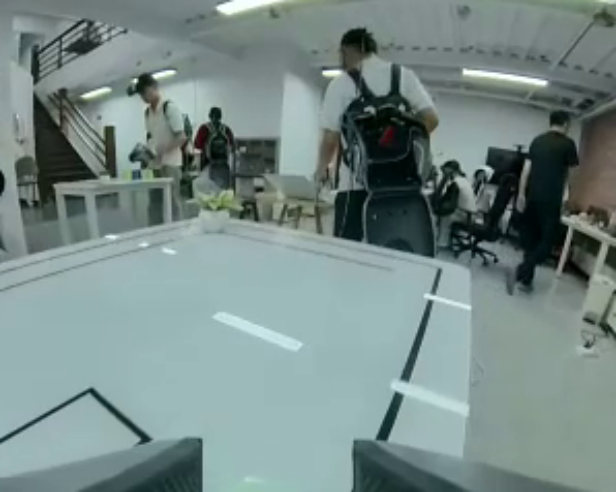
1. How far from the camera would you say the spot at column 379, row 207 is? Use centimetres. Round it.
Close to 140 centimetres.
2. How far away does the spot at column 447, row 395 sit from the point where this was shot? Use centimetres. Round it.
Somewhere near 21 centimetres.
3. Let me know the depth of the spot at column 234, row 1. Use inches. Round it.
Roughly 102 inches from the viewpoint.
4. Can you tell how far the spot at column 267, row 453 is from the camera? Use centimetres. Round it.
I'd estimate 15 centimetres.
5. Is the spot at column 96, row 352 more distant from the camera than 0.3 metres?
No.
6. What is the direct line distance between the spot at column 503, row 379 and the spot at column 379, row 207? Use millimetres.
The distance is about 1237 millimetres.
